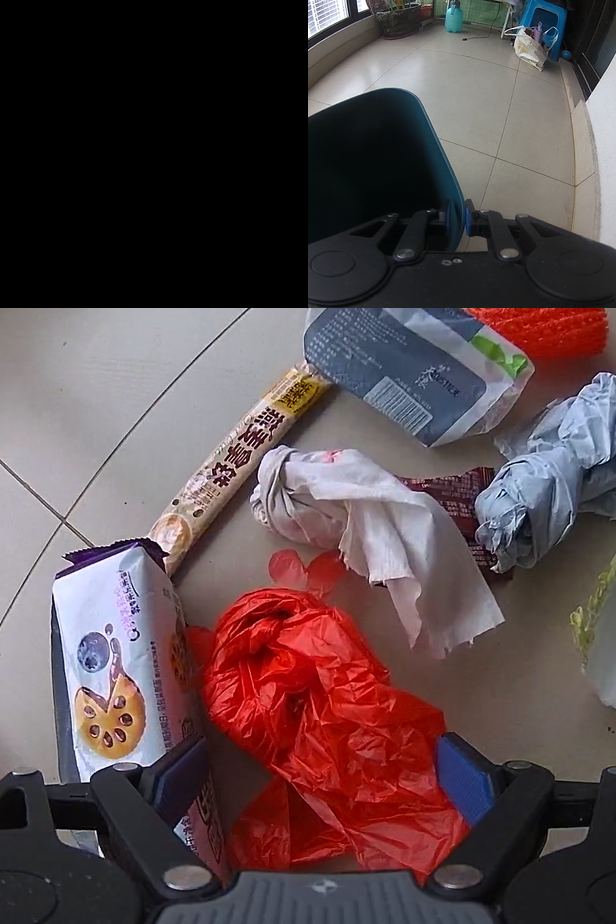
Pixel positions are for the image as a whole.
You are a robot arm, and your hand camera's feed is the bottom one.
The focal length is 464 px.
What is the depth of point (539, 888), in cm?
5.3
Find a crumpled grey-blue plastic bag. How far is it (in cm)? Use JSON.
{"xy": [568, 467], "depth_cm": 17.2}
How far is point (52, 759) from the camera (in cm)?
22.6
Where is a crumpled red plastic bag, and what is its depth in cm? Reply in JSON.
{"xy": [322, 707], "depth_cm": 16.7}
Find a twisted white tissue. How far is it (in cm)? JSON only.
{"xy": [365, 523], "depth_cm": 16.3}
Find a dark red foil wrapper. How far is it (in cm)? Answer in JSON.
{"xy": [457, 486], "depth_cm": 19.7}
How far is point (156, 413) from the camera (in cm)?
24.1
